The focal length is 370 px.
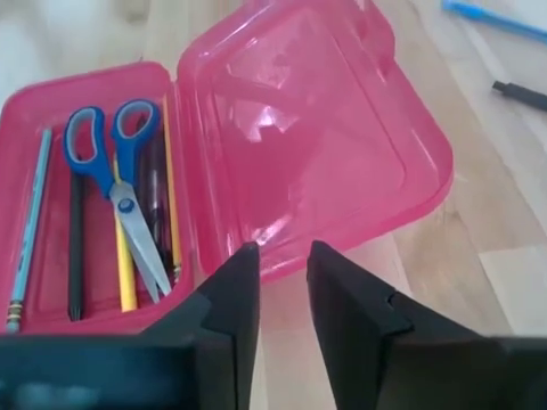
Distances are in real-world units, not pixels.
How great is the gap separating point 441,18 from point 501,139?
164mm

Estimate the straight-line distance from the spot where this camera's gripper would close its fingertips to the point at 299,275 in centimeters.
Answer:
12.7

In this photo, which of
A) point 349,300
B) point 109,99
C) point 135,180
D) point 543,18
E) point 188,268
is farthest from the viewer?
point 543,18

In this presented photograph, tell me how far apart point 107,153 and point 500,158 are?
0.29 m

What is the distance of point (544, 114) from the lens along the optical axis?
29.8cm

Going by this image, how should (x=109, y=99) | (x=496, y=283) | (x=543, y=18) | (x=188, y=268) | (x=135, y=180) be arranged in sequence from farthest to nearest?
(x=543, y=18) → (x=109, y=99) → (x=135, y=180) → (x=496, y=283) → (x=188, y=268)

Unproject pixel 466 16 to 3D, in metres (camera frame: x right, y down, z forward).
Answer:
(0.191, -0.188, 0.376)

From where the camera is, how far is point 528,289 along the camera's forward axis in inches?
8.74

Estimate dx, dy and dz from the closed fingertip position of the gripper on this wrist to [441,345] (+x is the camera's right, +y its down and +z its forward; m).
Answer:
(0.016, -0.002, -0.065)

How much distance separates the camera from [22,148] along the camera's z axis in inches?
11.46

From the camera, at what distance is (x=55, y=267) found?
0.24 metres

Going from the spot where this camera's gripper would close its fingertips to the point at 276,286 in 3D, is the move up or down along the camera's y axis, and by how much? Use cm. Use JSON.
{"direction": "down", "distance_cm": 3.2}

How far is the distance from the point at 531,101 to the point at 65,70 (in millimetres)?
430

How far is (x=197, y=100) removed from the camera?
28.2cm

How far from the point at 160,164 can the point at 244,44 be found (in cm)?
11.6

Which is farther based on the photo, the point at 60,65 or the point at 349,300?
the point at 60,65

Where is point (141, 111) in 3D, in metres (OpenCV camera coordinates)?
(-0.110, -0.078, 0.300)

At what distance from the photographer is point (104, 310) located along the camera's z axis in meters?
0.22

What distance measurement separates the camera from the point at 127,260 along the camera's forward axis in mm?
227

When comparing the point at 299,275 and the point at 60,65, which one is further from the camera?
the point at 60,65

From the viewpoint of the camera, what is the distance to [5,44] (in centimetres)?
40.6

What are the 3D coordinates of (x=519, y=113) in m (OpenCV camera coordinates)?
(0.193, -0.072, 0.300)

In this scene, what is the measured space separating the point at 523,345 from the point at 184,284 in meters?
0.18

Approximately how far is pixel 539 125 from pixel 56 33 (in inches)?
19.39

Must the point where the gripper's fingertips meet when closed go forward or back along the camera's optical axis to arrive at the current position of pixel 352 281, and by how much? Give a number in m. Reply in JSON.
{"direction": "back", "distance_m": 0.031}

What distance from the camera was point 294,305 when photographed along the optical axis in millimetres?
222

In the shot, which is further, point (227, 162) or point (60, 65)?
point (60, 65)
